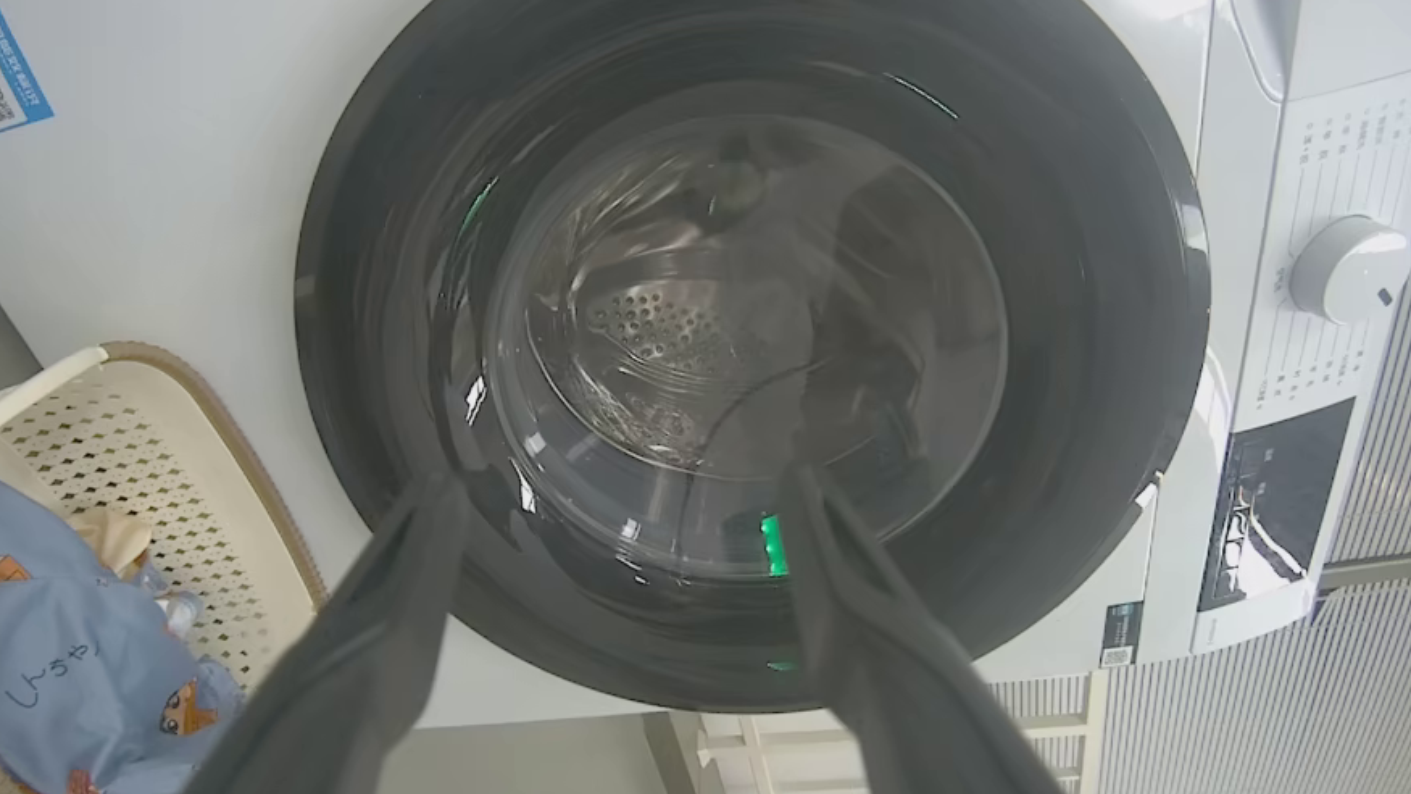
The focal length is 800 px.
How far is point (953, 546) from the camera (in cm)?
46.7
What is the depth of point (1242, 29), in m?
0.349
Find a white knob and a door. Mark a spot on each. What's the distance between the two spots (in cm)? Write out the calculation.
White knob: pixel (1345, 268), depth ~ 38.5 cm
Door: pixel (1061, 194), depth ~ 36.4 cm
Offset across the image ~ 16.0 cm
Depth offset = 38.5 - 36.4 = 2.1 cm
Distance = sqrt(offset across the image**2 + depth offset**2) = sqrt(16.0**2 + 2.1**2) = 16.1 cm
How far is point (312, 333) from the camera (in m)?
0.412
